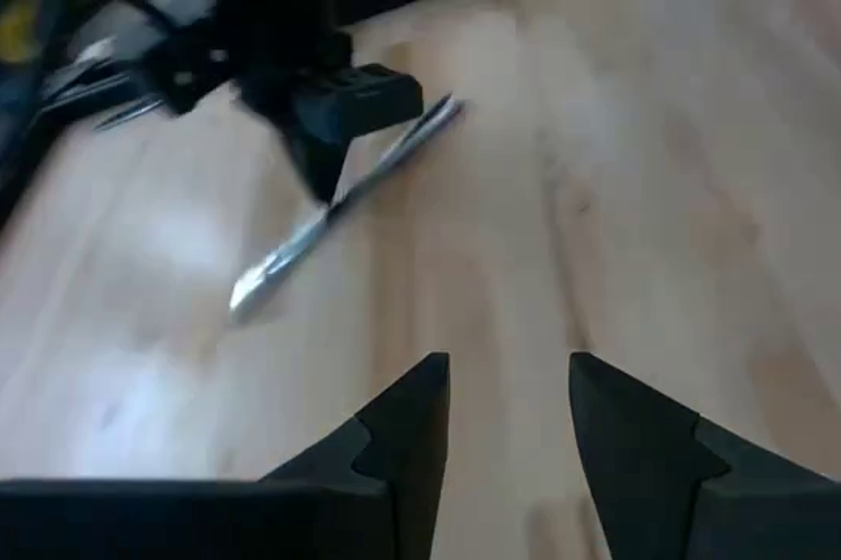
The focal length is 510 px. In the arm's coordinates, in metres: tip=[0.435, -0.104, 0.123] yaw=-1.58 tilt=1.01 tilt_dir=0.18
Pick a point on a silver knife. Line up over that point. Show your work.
Silver knife: at (341, 203)
Spot straight below the gripper: (583, 502)
Gap right in the image ≈ -0.137 m
Gap up in the image ≈ 0.202 m
Image right, in the arm's axes = (cos(yaw), sin(yaw)) = (cos(-1.58), sin(-1.58)) = (-0.009, -1.000)
Image up, in the arm's axes = (-sin(yaw), cos(yaw)) = (1.000, -0.009)
Move = gap right × image right + gap up × image up = -0.137 × (-0.009, -1.000) + 0.202 × (1.000, -0.009) = (0.203, 0.135) m
Goal = tip + move = (0.435, -0.104) + (0.203, 0.135) = (0.638, 0.031) m
Length of the move = √(0.203² + 0.135²) = 0.244 m
Lined up before the move (within 0.02 m)? 0.244 ≥ 0.02, so no
